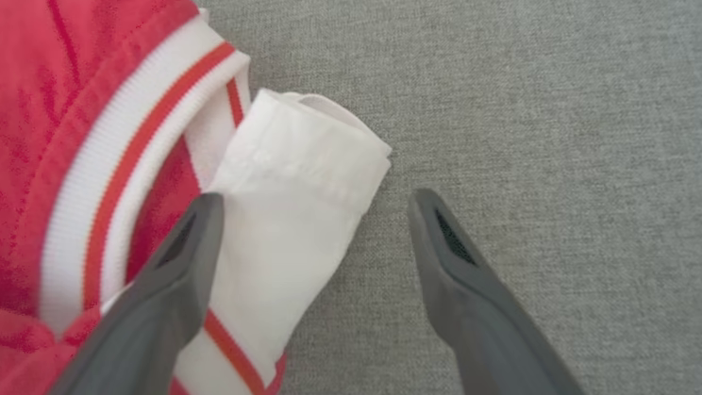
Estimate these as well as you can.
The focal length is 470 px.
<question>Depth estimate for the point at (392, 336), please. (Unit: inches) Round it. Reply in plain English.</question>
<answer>Measured from the camera, the point at (392, 336) is 5 in away.</answer>
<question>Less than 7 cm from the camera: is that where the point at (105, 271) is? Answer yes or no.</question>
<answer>no</answer>
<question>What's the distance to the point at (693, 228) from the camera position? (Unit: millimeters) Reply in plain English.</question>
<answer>The point at (693, 228) sits 126 mm from the camera.</answer>
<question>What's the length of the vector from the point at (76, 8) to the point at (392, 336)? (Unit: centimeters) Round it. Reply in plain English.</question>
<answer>The estimated distance from the point at (392, 336) to the point at (76, 8) is 12 cm.</answer>
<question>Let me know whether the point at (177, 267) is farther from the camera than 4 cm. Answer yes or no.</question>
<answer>yes</answer>
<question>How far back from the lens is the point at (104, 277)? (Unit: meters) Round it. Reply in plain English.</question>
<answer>The distance from the camera to the point at (104, 277) is 0.10 m.</answer>
